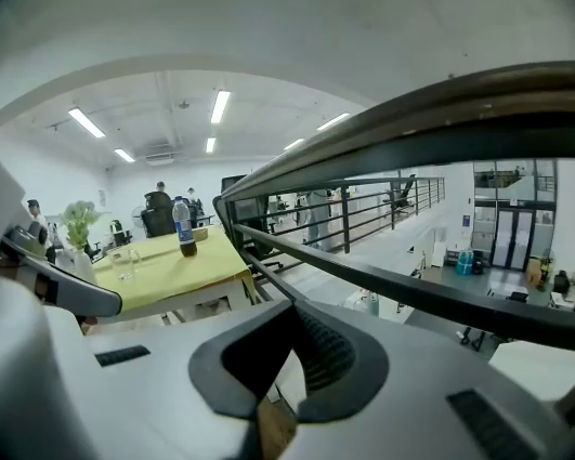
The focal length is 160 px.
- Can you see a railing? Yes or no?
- yes
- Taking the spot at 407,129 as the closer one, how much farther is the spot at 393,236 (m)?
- roughly 2.21 meters
